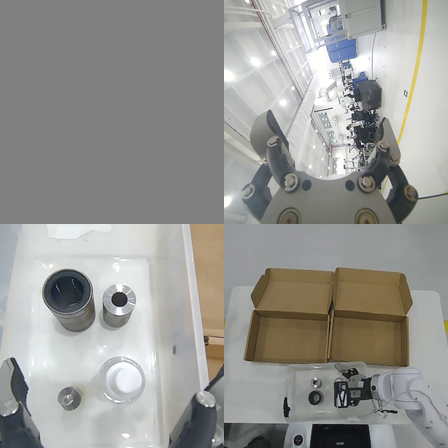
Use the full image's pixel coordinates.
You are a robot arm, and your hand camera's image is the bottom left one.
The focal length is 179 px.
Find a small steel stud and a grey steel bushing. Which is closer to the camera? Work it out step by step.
Small steel stud: at (69, 396), depth ≈ 18.6 cm
Grey steel bushing: at (119, 304), depth ≈ 21.4 cm
Comparison: 18.6 < 21.4
Closer: small steel stud
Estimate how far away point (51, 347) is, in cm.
24.3
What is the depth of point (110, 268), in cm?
26.6
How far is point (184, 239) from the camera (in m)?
0.168
